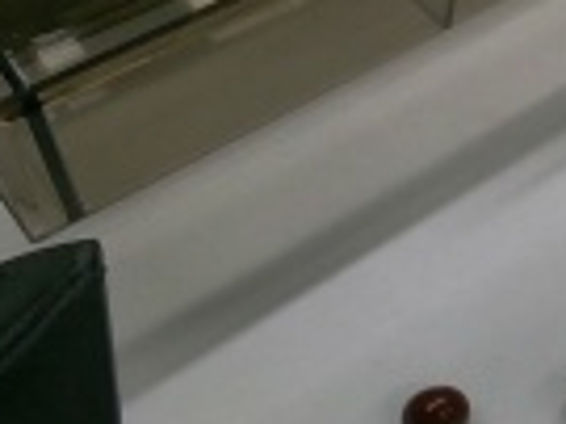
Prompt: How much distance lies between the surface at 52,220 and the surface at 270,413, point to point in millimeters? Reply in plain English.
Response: I'd say 50 mm.

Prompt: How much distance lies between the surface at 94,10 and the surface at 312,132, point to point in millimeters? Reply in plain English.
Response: I'd say 58 mm.

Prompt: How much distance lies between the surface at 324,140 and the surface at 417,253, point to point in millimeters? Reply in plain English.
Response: I'd say 34 mm.

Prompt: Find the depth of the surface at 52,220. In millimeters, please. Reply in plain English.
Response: Its depth is about 139 mm.

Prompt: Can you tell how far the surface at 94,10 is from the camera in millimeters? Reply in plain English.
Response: Close to 211 mm.

